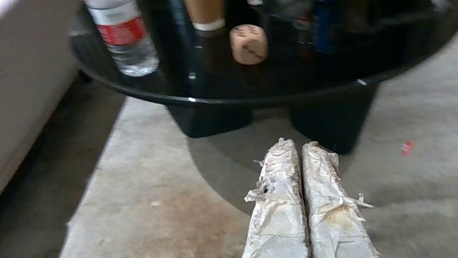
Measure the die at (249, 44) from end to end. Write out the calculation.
Physical size ≈ 6.9 cm
Edge pixels: (246, 23), (252, 65)
Size in pixels = √((252 − 246)² + (65 − 23)²) = 42 px
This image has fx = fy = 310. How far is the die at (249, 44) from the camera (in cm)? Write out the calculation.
Distance = focal length × physical size / size in pixels = 310 × 6.9 / 42 = 50.9 cm
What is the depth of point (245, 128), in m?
1.067
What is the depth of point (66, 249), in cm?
82.7
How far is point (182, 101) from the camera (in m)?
0.489
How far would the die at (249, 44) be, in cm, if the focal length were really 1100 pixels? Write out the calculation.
Distance = focal length × physical size / size in pixels = 1100 × 6.9 / 42 = 180.7 cm
